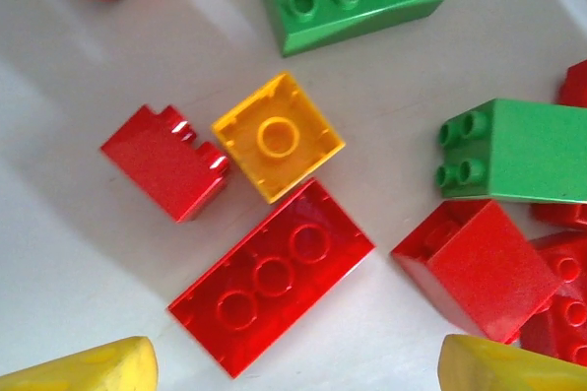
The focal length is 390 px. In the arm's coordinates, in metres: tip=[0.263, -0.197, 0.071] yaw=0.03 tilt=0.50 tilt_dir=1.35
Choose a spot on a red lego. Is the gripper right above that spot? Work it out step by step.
Red lego: pixel (306, 246)
Where the gripper would land: (283, 323)
Gap right in the picture ≈ 0.008 m
Gap up in the picture ≈ 0.025 m
Picture right, in the arm's axes = (cos(yaw), sin(yaw)) = (cos(0.03), sin(0.03)) = (1.000, 0.030)
Picture up, in the arm's axes = (-sin(yaw), cos(yaw)) = (-0.030, 1.000)
Move = gap right * picture right + gap up * picture up = 0.008 * (1.000, 0.030) + 0.025 * (-0.030, 1.000) = (0.007, 0.025) m
Goal = tip + move = (0.263, -0.197) + (0.007, 0.025) = (0.270, -0.172) m
Distance to move = sqrt(0.007^2 + 0.025^2) = 0.026 m
Lined up (within 0.02 m)? 0.026 >= 0.02, so no
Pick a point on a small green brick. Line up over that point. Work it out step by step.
Small green brick: pixel (517, 151)
Where the gripper would land: (283, 323)
Gap right in the picture ≈ 0.076 m
Gap up in the picture ≈ 0.056 m
Picture right, in the arm's axes = (cos(yaw), sin(yaw)) = (cos(0.03), sin(0.03)) = (1.000, 0.030)
Picture up, in the arm's axes = (-sin(yaw), cos(yaw)) = (-0.030, 1.000)
Move = gap right * picture right + gap up * picture up = 0.076 * (1.000, 0.030) + 0.056 * (-0.030, 1.000) = (0.074, 0.058) m
Goal = tip + move = (0.263, -0.197) + (0.074, 0.058) = (0.337, -0.139) m
Distance to move = sqrt(0.074^2 + 0.058^2) = 0.094 m
Already lined up (within 0.02 m)? 0.094 >= 0.02, so no
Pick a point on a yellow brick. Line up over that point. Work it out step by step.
Yellow brick: pixel (276, 134)
Where the gripper would land: (283, 323)
Gap right in the picture ≈ -0.002 m
Gap up in the picture ≈ 0.062 m
Picture right, in the arm's axes = (cos(yaw), sin(yaw)) = (cos(0.03), sin(0.03)) = (1.000, 0.030)
Picture up, in the arm's axes = (-sin(yaw), cos(yaw)) = (-0.030, 1.000)
Move = gap right * picture right + gap up * picture up = -0.002 * (1.000, 0.030) + 0.062 * (-0.030, 1.000) = (-0.004, 0.062) m
Goal = tip + move = (0.263, -0.197) + (-0.004, 0.062) = (0.259, -0.135) m
Distance to move = sqrt((-0.004)^2 + 0.062^2) = 0.062 m
Already lined up (within 0.02 m)? 0.062 >= 0.02, so no
